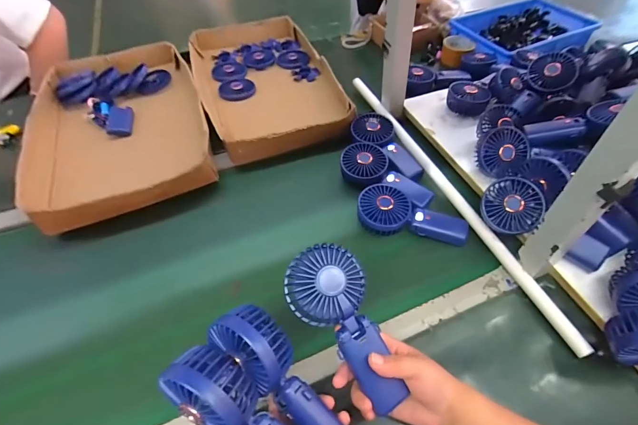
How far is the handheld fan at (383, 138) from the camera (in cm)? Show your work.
Edge pixels: (352, 121), (423, 173)
Physical size ≈ 17.3 cm
Apparent size = √((423 - 352)² + (173 - 121)²) = 88 px
Focal length ≈ 330 px
Distance from the camera = focal length · physical size / apparent size = 330 · 17.3 / 88 = 64.9 cm
